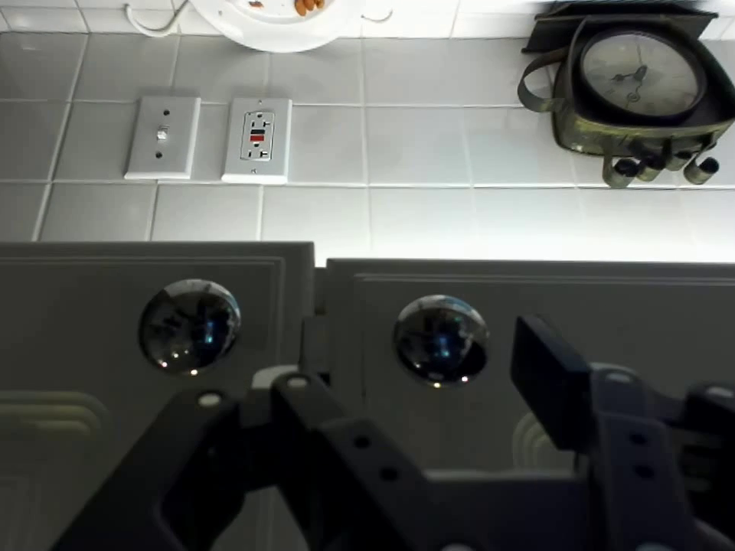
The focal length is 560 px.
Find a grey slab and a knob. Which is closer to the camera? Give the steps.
Grey slab: at (8, 148), depth ≈ 59.8 cm
Knob: at (192, 318), depth ≈ 17.2 cm
Depths: 17.2 < 59.8
Closer: knob
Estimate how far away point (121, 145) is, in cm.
59.9
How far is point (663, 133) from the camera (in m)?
0.558
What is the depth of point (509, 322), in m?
0.199
